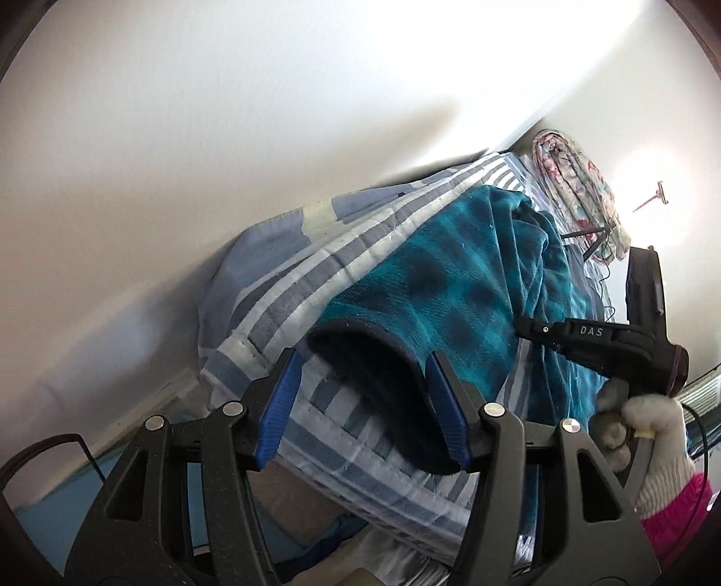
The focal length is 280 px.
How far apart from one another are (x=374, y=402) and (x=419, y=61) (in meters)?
0.190

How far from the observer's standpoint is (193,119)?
0.067m

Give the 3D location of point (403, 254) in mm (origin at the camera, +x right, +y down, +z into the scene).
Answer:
(30, -22, 189)

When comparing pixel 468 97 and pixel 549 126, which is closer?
pixel 468 97

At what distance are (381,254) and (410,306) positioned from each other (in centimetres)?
4.4

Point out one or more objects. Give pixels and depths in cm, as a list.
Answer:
- dark cuff [373,388]: 13.0 cm
- striped bedspread [289,289]: 14.0 cm
- white wall [225,112]: 7.5 cm

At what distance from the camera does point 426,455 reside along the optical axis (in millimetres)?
123

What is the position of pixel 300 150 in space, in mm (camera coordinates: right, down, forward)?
(-31, -71, 132)

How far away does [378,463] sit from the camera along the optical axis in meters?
0.116

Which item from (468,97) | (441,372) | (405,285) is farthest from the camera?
(468,97)

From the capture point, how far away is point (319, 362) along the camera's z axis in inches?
5.09

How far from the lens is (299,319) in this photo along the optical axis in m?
0.135

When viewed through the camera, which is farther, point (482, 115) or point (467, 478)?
point (482, 115)

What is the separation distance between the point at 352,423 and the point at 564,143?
4.655 feet

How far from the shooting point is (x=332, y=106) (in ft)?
0.376

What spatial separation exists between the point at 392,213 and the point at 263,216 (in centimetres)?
10.0

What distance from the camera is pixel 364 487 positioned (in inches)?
4.25

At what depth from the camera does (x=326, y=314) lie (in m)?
0.139
